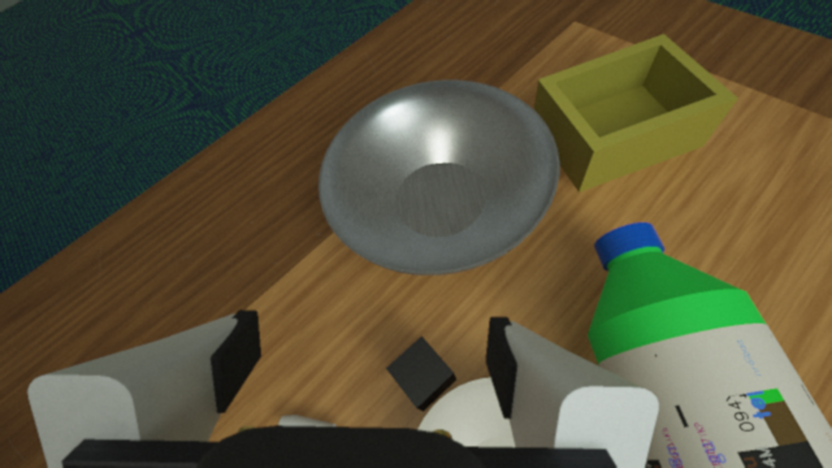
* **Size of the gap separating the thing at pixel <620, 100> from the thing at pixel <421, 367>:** 145mm
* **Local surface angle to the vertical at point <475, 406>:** 45°
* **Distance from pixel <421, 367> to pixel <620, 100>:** 240mm
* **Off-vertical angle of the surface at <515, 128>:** 41°
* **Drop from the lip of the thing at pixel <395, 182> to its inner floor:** 39mm
